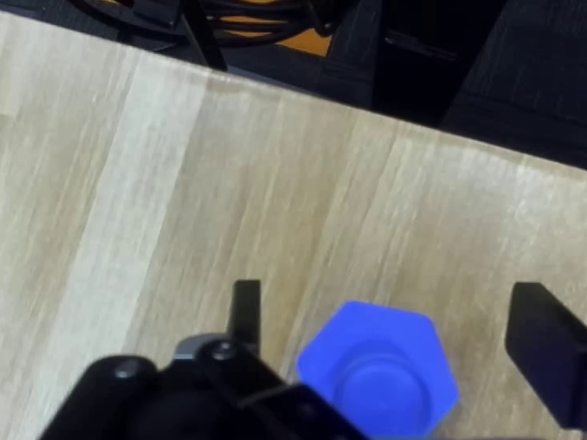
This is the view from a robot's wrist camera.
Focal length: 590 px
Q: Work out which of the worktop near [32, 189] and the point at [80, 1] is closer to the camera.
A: the worktop near [32, 189]
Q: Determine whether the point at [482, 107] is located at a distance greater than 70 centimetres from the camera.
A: yes
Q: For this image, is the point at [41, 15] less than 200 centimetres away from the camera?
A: yes
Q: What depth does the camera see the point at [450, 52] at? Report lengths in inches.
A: 19.4 inches
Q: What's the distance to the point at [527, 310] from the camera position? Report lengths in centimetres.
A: 15.4 centimetres
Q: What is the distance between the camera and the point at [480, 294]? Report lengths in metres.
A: 0.197 metres
